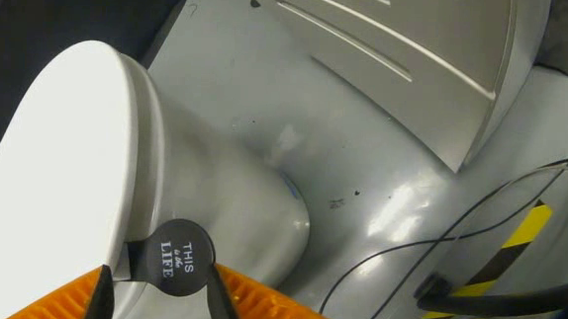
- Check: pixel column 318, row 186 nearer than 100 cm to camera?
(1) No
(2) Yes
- 2
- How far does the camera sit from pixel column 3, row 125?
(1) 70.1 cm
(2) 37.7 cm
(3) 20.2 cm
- 1
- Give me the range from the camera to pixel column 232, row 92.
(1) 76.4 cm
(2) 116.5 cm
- 1
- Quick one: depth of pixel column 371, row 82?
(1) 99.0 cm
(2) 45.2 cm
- 2
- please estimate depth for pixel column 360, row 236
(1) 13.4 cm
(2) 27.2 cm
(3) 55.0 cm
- 3
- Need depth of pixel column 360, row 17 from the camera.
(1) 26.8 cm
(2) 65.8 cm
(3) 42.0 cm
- 1
